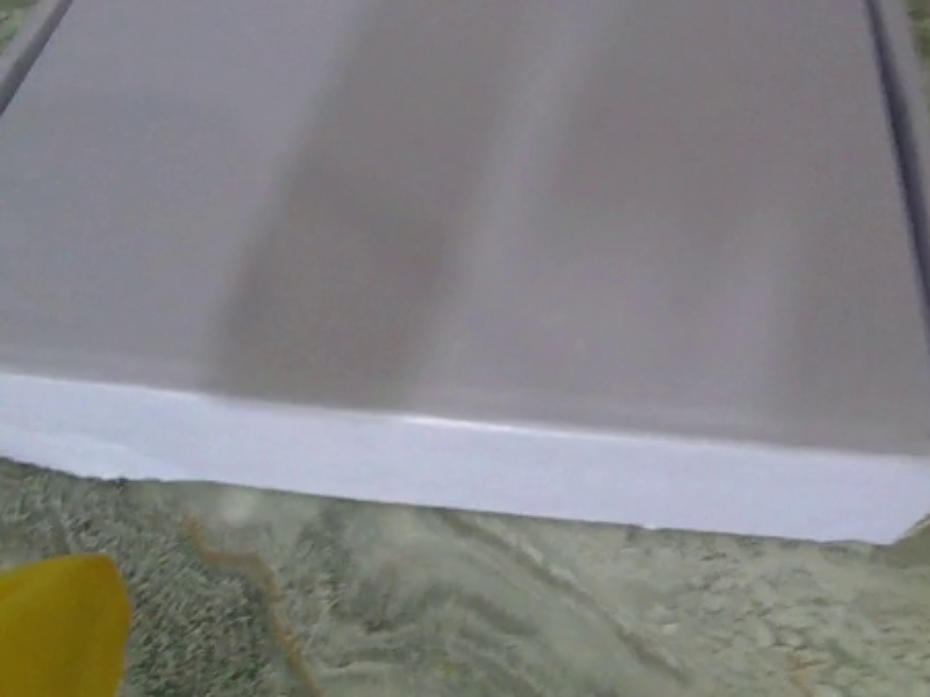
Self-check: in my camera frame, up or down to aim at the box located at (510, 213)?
up
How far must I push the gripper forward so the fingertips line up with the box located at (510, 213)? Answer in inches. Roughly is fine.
roughly 3 inches
